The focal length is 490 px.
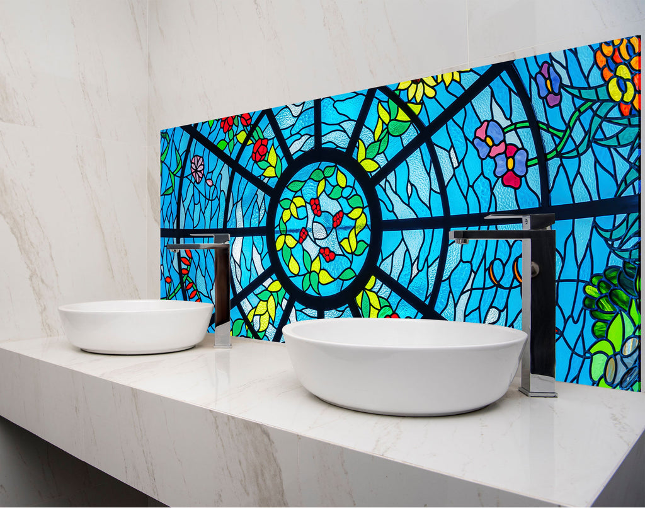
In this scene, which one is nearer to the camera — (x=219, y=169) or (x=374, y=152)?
(x=374, y=152)

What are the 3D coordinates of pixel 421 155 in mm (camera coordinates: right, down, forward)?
(264, -262, 1322)

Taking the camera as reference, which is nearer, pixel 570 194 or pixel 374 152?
pixel 570 194

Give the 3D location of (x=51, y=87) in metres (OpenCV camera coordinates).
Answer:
(-0.99, -0.61, 1.80)

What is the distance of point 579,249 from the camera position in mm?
1092

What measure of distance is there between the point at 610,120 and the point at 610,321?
432 millimetres

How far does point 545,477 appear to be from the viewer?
65cm

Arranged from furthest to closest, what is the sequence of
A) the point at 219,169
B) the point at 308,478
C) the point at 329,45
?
the point at 219,169, the point at 329,45, the point at 308,478

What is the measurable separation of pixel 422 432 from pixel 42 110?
1.72 m

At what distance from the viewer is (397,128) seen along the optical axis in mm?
1361

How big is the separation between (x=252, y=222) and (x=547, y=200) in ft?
3.07

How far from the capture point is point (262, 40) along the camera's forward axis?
1.67 metres

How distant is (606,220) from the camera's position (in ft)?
3.48

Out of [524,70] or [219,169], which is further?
[219,169]

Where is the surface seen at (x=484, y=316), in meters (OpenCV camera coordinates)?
(0.40, 0.15, 1.22)

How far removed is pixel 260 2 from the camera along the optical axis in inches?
66.1

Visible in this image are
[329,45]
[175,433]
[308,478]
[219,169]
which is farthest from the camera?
[219,169]

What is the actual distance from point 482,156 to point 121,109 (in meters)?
1.49

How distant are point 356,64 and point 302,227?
0.51m

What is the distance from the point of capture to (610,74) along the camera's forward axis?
1.06 m

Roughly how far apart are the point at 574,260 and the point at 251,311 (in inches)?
40.1

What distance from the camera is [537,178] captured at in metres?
1.15

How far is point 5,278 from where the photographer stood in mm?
1670
